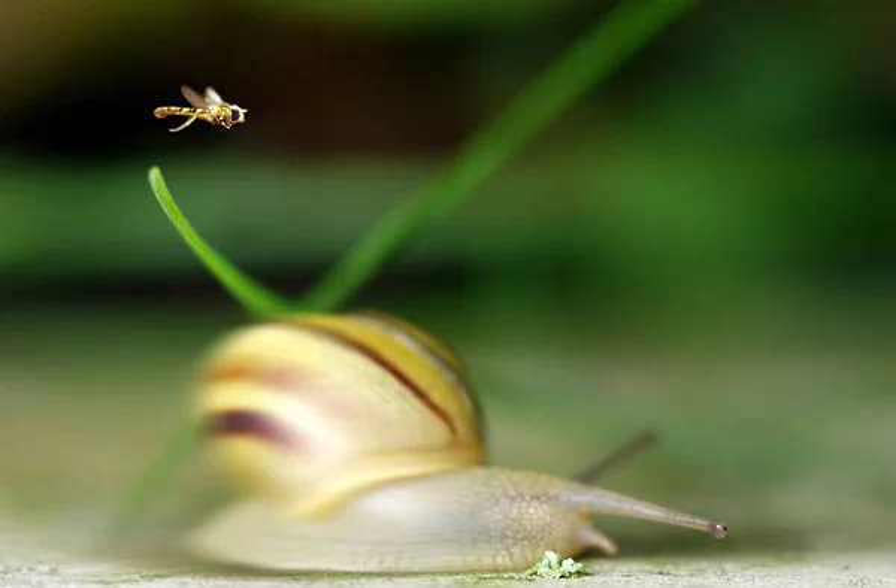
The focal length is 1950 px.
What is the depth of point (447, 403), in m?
0.16
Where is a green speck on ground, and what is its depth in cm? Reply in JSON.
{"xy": [556, 567], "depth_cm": 13.9}
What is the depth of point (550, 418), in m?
0.20
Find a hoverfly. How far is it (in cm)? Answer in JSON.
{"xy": [203, 109], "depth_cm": 13.8}
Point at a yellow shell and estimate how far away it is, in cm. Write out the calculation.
Pixel: (333, 409)
Edges: (199, 409), (474, 406)
Apparent size = √((474 − 199)² + (409 − 406)²) = 275 px
Real size ≈ 2.3 cm
Distance = focal length × real size ÷ apparent size = 1950 × 2.3 ÷ 275 = 16.3 cm
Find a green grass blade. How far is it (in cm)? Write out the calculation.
Pixel: (217, 260)
Edges: (150, 169), (272, 315)
Apparent size = √((272 − 150)² + (315 − 169)²) = 190 px
Real size ≈ 1.5 cm
Distance = focal length × real size ÷ apparent size = 1950 × 1.5 ÷ 190 = 15.4 cm
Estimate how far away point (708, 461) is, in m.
0.19
